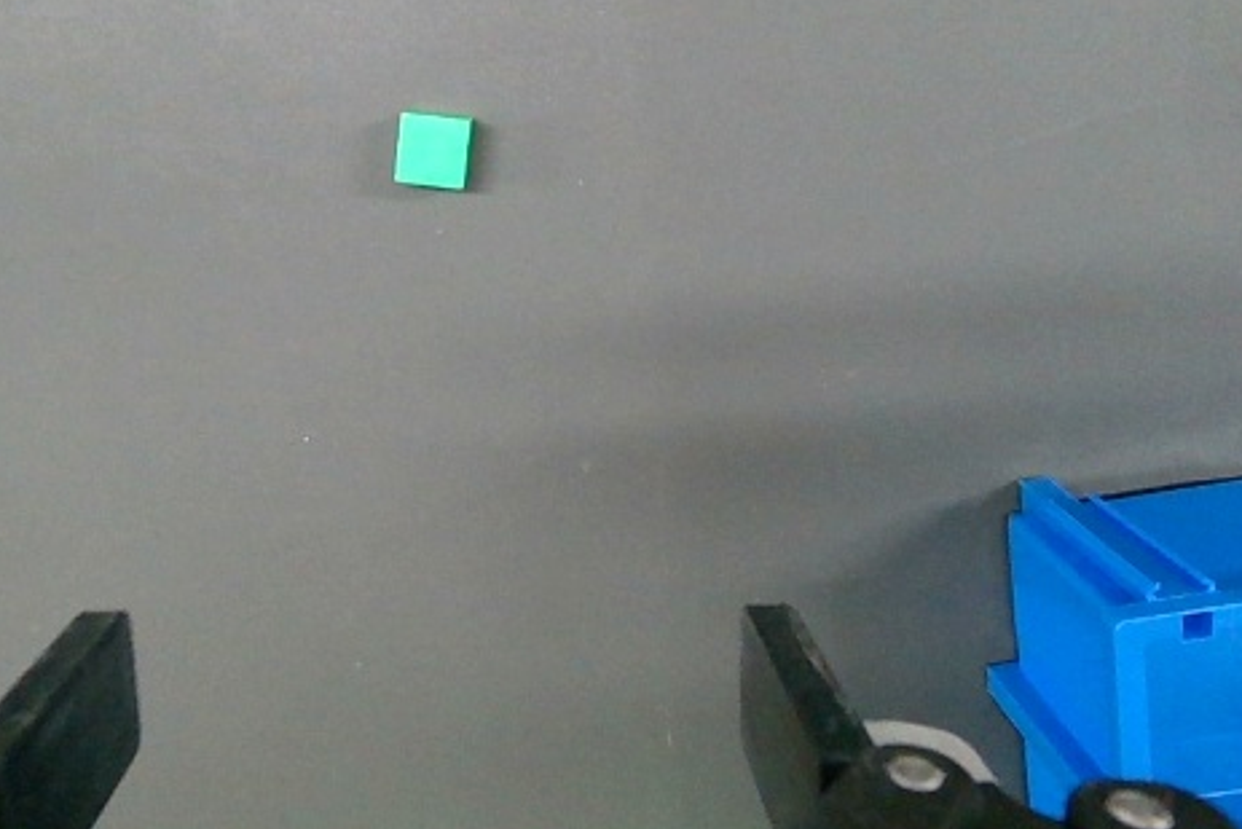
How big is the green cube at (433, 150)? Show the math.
True size: about 3.6 cm
Edge pixels: (430, 185), (437, 113)
Size in the image = sqrt((437 - 430)^2 + (185 - 113)^2) = 72 px
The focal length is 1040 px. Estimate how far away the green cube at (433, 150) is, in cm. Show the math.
Distance = focal length * true size / size in the image = 1040 * 3.6 / 72 = 52.0 cm
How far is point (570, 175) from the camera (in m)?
0.556
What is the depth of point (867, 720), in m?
0.617
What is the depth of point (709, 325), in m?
0.571
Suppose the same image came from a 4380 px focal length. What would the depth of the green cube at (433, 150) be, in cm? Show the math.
Distance = focal length * true size / size in the image = 4380 * 3.6 / 72 = 219.0 cm
